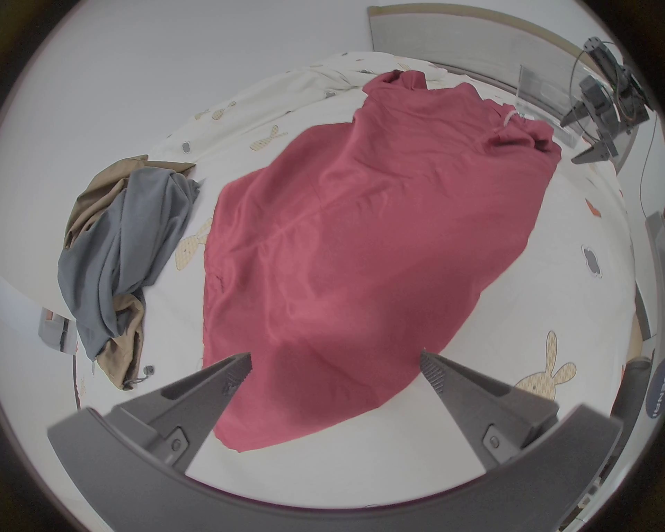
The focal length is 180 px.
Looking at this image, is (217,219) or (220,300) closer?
(220,300)

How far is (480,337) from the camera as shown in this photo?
100 millimetres

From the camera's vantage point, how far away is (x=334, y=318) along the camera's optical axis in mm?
119

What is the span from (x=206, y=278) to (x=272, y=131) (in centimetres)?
35.8

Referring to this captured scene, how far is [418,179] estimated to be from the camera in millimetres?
171

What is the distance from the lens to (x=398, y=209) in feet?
0.505

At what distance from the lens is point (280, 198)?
0.192 m

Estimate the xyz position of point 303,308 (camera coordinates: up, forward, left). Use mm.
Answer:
(-30, 126, 21)

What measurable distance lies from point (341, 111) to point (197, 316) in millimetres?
451

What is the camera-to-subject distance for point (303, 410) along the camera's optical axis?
0.095 metres

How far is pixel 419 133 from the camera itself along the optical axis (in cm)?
22.2

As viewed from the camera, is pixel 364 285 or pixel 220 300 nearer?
pixel 364 285

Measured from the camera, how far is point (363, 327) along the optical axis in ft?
0.371

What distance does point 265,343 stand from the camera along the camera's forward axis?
4.79 inches

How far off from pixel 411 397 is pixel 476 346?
0.058 metres

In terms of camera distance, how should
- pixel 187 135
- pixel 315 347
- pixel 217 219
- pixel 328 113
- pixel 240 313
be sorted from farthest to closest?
pixel 187 135 > pixel 328 113 > pixel 217 219 > pixel 240 313 > pixel 315 347

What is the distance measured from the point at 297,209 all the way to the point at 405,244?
0.112 m

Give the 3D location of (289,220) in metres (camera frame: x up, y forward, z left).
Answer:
(0.046, 0.175, 0.043)

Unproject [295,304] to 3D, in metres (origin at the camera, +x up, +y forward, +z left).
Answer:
(-0.028, 0.129, 0.027)

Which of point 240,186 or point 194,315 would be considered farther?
point 240,186

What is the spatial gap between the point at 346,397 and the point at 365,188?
0.564 feet

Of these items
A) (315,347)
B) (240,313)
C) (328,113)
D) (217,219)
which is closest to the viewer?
(315,347)

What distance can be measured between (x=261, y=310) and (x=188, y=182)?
314mm
